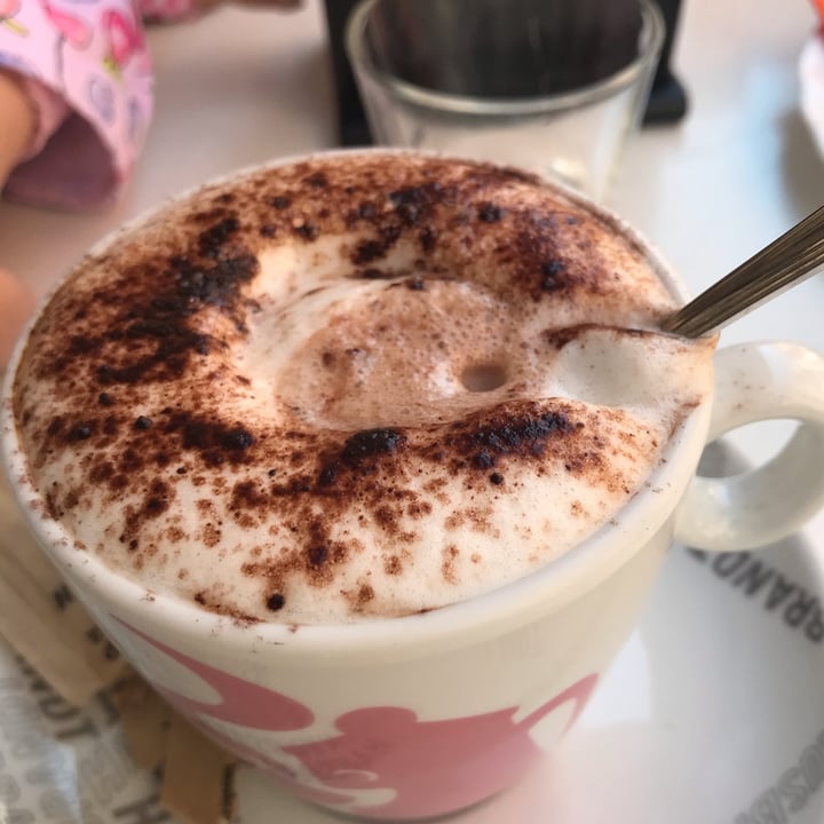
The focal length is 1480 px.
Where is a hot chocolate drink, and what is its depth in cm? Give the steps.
Position in the image: (350, 388)
Edges: (18, 428), (711, 342)
Size in pixels = √((711 − 18)² + (428 − 342)²) = 698 px
True size ≈ 9.1 cm
Depth = focal length × true size / size in pixels = 1480 × 9.1 / 698 = 19.3 cm
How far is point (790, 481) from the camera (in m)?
0.21
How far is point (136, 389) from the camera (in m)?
0.19
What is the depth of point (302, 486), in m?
0.18
